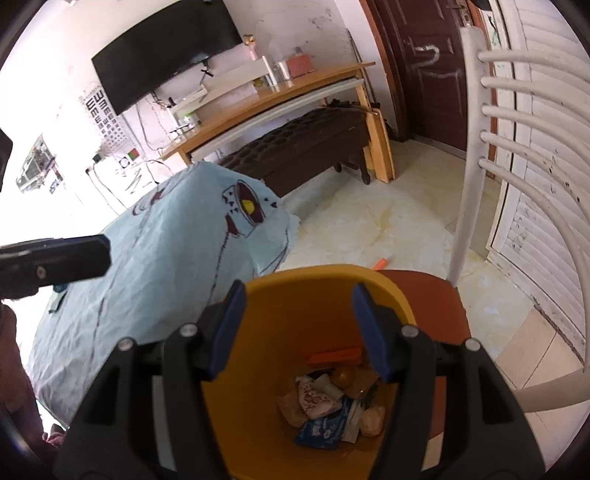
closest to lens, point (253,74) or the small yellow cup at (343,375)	the small yellow cup at (343,375)
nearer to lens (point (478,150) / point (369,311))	point (369,311)
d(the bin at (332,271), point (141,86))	64 in
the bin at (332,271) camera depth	9 in
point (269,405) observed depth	11 in
